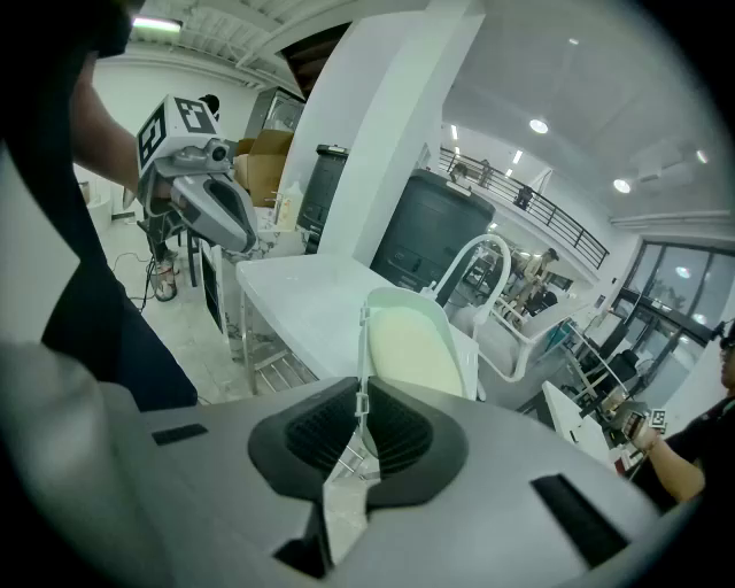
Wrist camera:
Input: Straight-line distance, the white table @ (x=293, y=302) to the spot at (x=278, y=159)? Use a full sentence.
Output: The white table @ (x=293, y=302) and the spot at (x=278, y=159) are 146.9 cm apart.
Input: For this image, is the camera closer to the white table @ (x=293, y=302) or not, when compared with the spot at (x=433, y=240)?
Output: yes
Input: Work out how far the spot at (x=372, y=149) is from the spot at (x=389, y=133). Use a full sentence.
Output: distance from the spot at (x=372, y=149) to the spot at (x=389, y=133) is roughly 9.6 cm
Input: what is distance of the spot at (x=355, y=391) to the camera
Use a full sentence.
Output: Looking through the camera, the spot at (x=355, y=391) is about 10.1 cm away.
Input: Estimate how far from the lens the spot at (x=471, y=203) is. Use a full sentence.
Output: The distance between the lens and the spot at (x=471, y=203) is 74.7 cm.
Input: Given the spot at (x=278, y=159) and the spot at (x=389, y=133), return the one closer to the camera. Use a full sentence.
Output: The spot at (x=278, y=159) and the spot at (x=389, y=133) differ in depth, and the closer of them is the spot at (x=389, y=133).
